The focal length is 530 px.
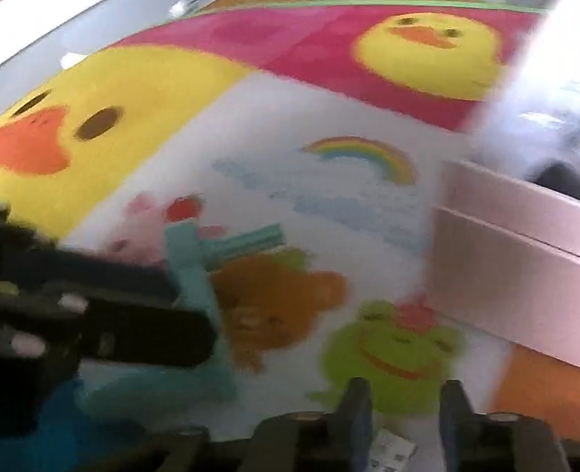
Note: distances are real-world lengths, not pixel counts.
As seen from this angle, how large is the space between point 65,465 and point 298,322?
0.101m

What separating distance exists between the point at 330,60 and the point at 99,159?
15.4 centimetres

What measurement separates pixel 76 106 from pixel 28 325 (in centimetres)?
24.7

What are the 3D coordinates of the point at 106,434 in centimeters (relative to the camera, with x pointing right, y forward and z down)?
(-6.7, 17.1, 6.6)

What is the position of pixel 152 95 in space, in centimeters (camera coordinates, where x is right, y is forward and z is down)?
(-8.7, 31.6, -8.5)

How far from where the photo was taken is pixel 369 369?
180mm

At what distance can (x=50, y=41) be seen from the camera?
5.891 feet

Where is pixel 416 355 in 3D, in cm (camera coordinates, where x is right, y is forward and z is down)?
(4.4, 18.1, 4.2)

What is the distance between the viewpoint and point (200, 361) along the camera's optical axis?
0.150 metres

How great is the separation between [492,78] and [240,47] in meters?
0.167

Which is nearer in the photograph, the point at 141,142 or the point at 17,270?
the point at 17,270

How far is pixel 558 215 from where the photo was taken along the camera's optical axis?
0.135 meters

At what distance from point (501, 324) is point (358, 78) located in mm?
188

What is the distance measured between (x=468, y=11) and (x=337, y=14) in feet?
0.343

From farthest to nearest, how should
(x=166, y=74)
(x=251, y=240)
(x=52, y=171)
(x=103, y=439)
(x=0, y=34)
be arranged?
(x=0, y=34) → (x=166, y=74) → (x=52, y=171) → (x=251, y=240) → (x=103, y=439)

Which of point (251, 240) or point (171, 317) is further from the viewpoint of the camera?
point (251, 240)

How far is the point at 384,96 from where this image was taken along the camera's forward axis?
29.6 centimetres

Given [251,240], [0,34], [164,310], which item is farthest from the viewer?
[0,34]

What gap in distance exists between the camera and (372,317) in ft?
0.638

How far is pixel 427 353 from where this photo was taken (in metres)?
0.181

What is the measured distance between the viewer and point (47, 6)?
1.781 meters

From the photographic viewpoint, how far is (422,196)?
0.236 metres
